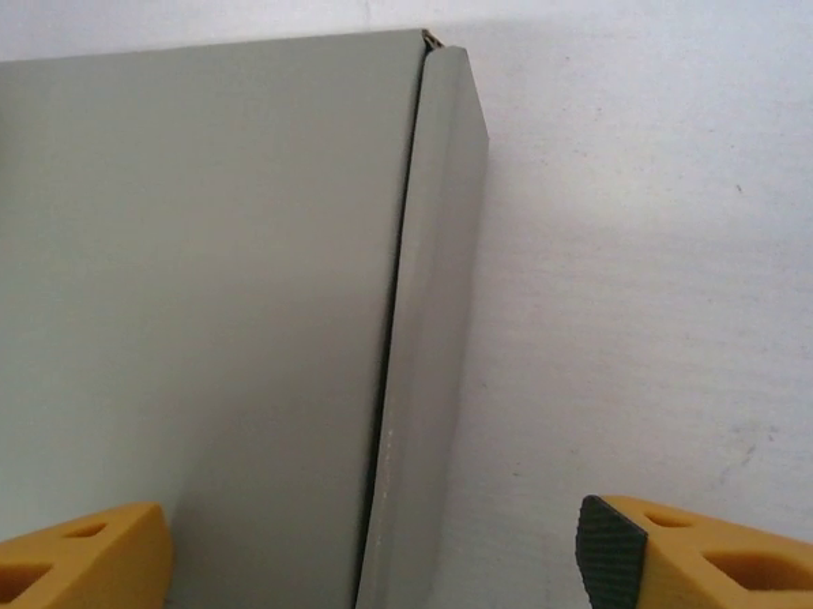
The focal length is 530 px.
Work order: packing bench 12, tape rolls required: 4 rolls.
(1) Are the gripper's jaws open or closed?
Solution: The gripper is open, with its jaws spread well apart.
(2) What is the remaining forward travel for the fingers to reach the paper box seen at x=173, y=314? In m, please. Leave out the unit.
Solution: 0.019
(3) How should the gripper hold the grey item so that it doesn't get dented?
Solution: Grip it gently by its sides, without squeezing hard.
(4) need to line up on the paper box seen at x=173, y=314, how much each way
In m, please. Leave out the unit. Use signs: + is right and down.
Solution: -0.039, -0.033
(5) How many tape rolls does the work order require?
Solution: The work order requires 4 rolls of tape.
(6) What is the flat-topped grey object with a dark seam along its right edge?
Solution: A box
